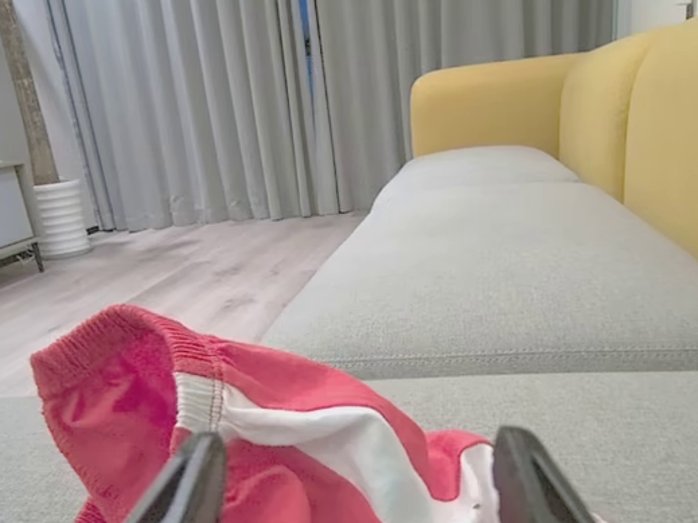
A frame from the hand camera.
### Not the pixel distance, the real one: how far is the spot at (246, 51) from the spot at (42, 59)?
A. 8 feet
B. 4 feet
B

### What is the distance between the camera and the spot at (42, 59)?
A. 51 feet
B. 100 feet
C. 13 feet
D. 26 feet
C

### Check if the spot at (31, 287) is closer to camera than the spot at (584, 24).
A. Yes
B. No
A

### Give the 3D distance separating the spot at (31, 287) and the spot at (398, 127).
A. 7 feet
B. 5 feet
A

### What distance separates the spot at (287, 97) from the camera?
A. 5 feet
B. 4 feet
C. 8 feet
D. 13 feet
D

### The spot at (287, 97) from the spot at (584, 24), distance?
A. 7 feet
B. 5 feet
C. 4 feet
B

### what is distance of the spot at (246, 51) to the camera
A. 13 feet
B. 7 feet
A

